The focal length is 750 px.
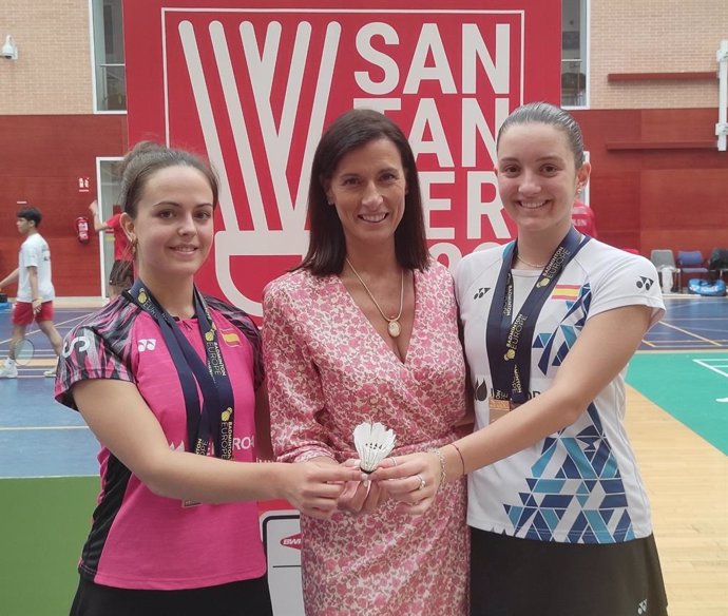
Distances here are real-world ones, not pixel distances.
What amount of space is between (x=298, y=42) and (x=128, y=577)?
1767 millimetres

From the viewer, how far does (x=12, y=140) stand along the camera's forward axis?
1428cm

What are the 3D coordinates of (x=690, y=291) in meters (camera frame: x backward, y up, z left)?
(-14.47, 0.32, -6.33)

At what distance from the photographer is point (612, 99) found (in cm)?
1469

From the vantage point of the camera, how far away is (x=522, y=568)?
1573mm

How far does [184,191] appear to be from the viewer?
60.0 inches

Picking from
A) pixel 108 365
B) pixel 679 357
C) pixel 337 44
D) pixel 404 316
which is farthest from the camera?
pixel 679 357

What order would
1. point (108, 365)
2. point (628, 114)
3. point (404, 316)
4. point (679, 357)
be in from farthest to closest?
1. point (628, 114)
2. point (679, 357)
3. point (404, 316)
4. point (108, 365)

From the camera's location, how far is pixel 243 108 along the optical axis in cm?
251

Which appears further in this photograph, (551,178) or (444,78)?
(444,78)

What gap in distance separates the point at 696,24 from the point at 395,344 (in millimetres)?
15580

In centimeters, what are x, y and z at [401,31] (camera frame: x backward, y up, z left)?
(-251, 93, -13)

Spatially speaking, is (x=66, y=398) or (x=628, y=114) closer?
(x=66, y=398)

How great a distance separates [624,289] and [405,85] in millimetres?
1334

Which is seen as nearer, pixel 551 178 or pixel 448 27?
pixel 551 178

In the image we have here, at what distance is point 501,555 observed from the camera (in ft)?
5.22

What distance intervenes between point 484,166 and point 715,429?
391 centimetres

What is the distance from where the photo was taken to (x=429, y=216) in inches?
105

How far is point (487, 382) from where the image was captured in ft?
5.31

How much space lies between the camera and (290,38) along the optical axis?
2.49 metres

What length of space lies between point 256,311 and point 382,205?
1.14m

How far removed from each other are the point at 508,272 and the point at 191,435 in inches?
30.3

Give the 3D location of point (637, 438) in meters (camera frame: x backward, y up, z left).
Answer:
(-5.32, -0.93, -1.95)
